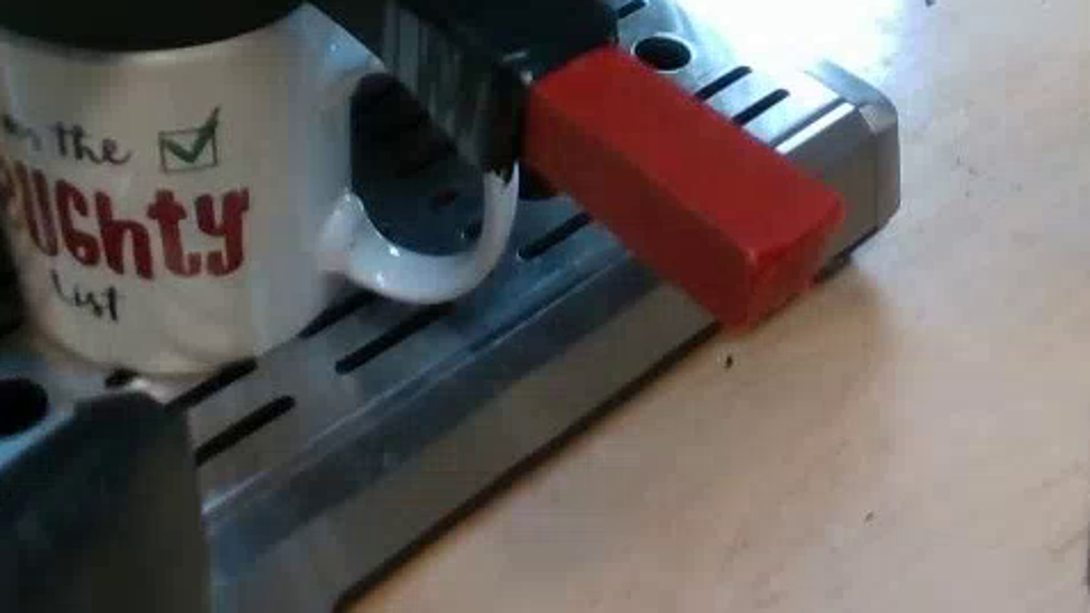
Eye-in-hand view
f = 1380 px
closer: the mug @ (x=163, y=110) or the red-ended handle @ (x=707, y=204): red-ended handle
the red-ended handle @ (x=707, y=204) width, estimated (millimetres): 23
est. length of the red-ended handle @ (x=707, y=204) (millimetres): 48
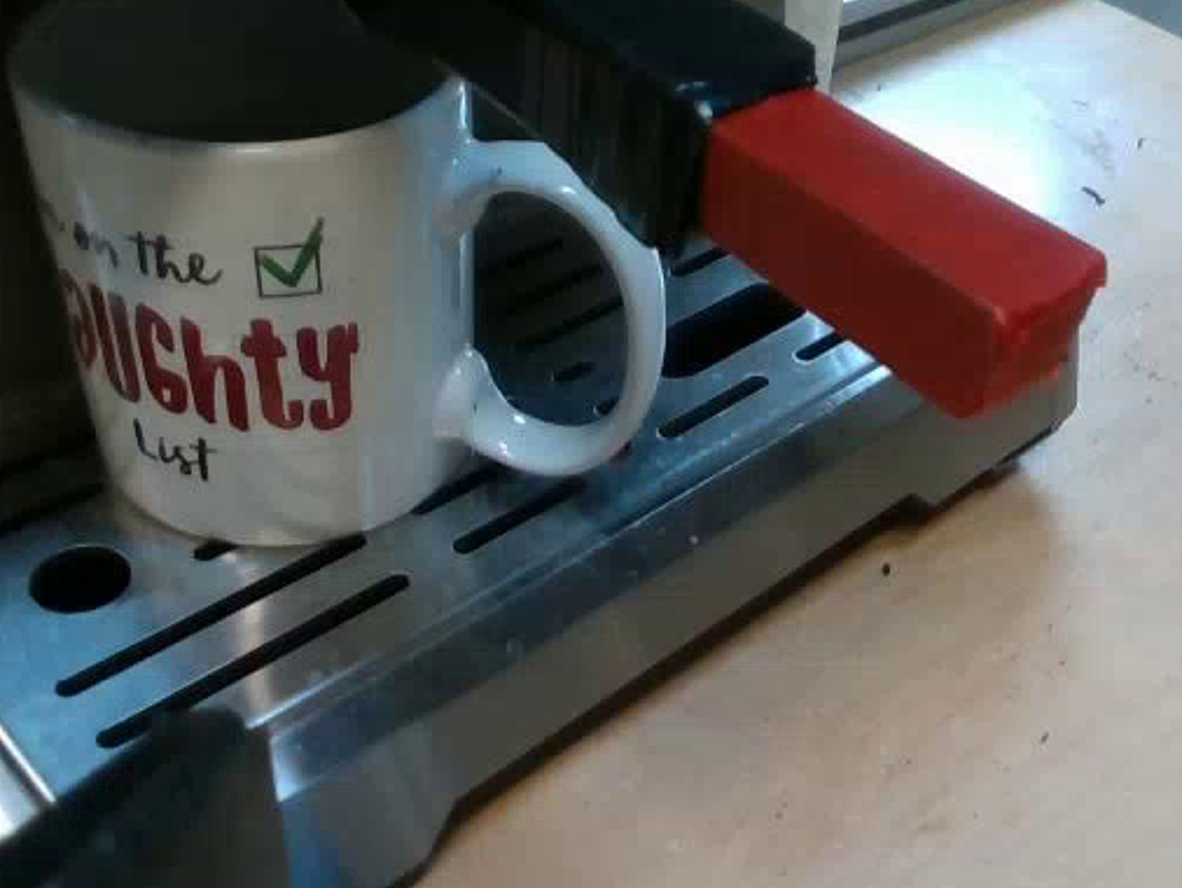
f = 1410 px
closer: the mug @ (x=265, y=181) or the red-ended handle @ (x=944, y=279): red-ended handle
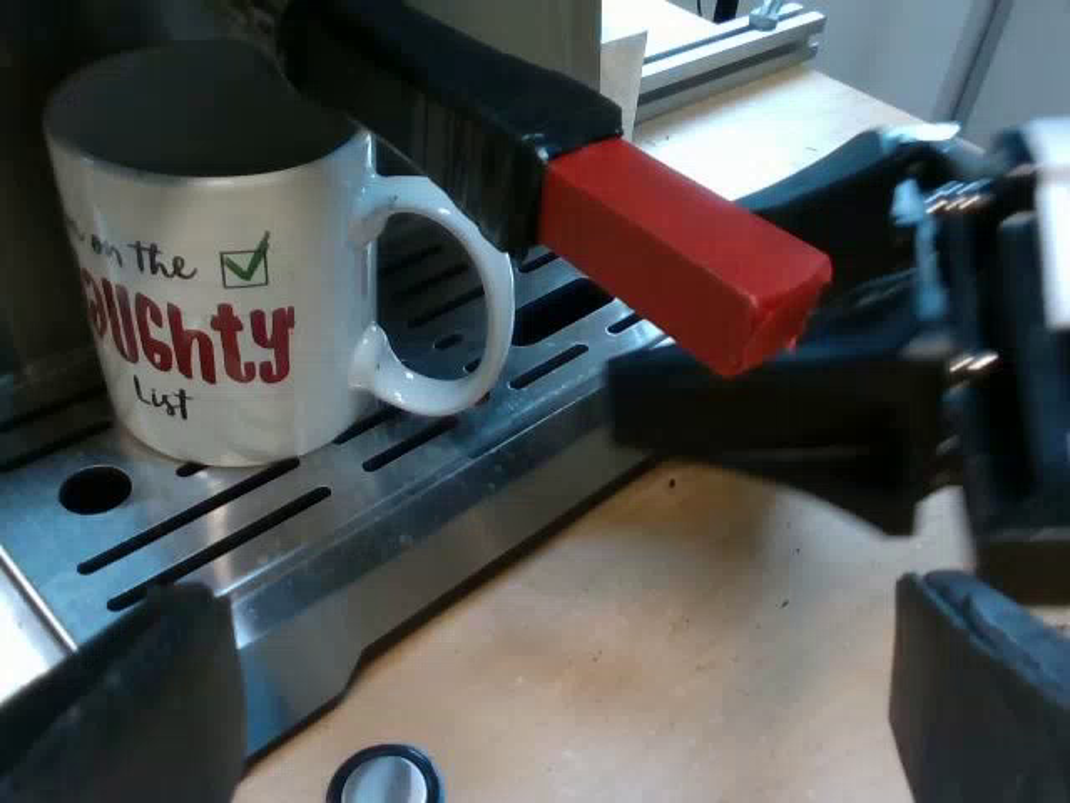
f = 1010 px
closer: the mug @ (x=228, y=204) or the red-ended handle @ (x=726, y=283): red-ended handle
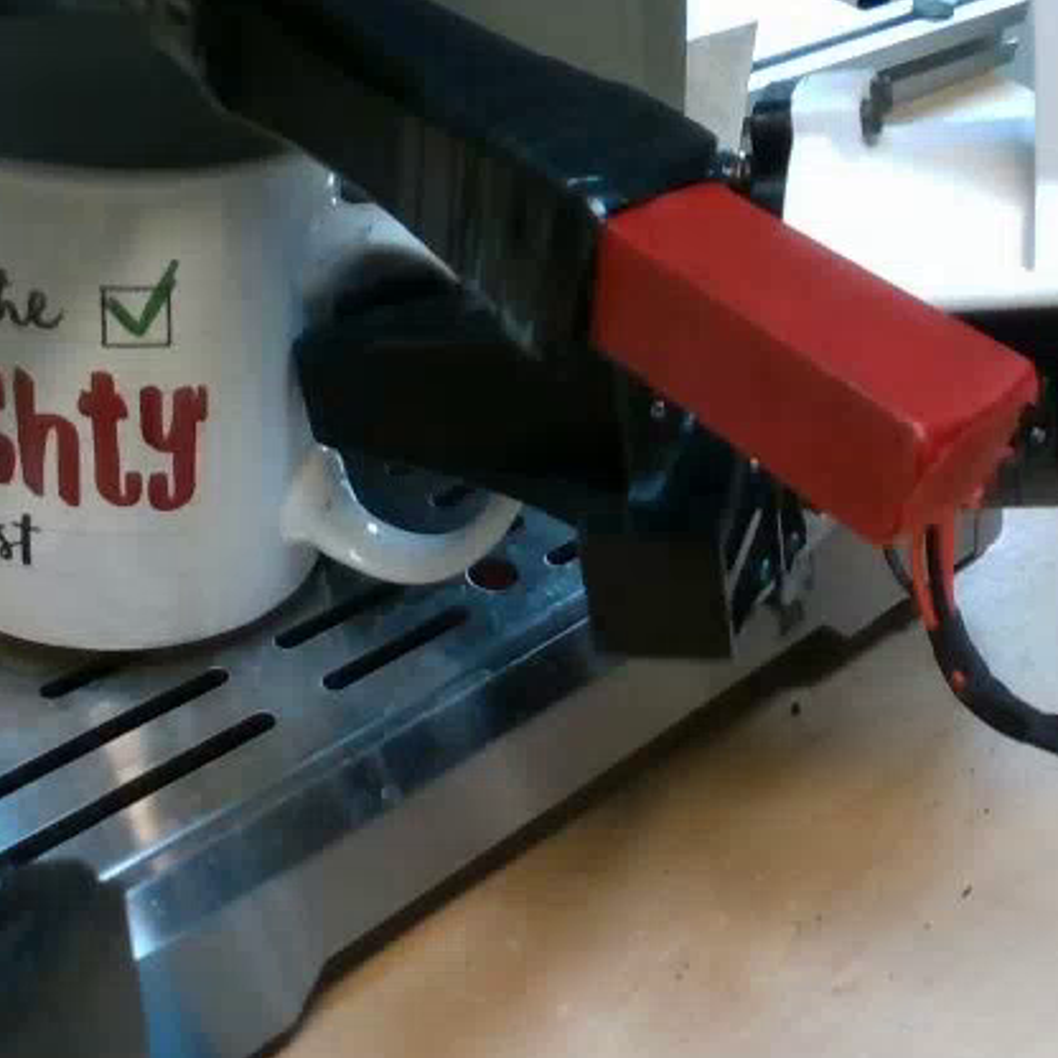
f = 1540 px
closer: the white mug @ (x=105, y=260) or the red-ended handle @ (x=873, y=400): red-ended handle
